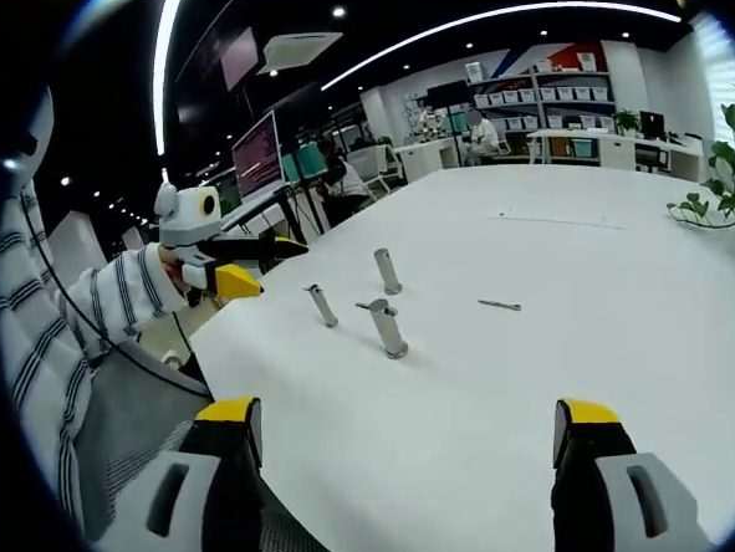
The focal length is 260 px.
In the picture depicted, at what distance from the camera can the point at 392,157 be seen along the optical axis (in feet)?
11.290

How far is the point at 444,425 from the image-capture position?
182 millimetres

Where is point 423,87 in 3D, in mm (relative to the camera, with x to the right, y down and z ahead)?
(1113, -4229, 4681)

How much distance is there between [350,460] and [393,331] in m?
0.131

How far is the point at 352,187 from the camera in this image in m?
2.343

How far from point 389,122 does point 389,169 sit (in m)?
2.867

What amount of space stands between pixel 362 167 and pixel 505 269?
9.616ft

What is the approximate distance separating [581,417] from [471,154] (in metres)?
4.298

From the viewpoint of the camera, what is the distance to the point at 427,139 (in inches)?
159.94

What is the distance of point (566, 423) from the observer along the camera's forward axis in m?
0.088

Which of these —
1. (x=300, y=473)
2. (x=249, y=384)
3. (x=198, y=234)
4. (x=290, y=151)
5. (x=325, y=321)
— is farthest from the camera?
(x=290, y=151)

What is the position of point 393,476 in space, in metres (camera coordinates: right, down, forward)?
(0.016, 0.152, 0.156)

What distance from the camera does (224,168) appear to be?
4.894 m

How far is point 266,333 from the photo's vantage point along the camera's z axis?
1.311ft

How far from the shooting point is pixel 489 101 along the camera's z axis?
12.636 ft

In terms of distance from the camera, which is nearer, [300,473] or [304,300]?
[300,473]

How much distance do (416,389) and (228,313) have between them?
1.535 ft

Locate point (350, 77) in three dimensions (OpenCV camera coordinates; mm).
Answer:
(-521, -4447, 4676)

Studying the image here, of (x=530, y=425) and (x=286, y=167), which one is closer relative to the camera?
(x=530, y=425)

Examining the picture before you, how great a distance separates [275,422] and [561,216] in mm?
574

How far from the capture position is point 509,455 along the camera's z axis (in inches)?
5.37

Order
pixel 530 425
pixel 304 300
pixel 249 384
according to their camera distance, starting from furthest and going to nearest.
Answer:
pixel 304 300, pixel 249 384, pixel 530 425
